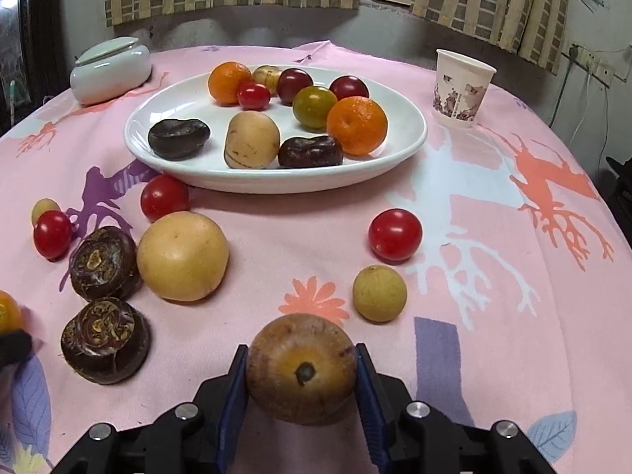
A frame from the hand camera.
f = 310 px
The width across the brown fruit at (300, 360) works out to 40 mm.
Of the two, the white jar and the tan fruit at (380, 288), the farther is the white jar.
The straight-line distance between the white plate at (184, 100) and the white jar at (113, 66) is 189 mm.
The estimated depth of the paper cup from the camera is 244 mm.
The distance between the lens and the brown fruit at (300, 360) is 100 mm.
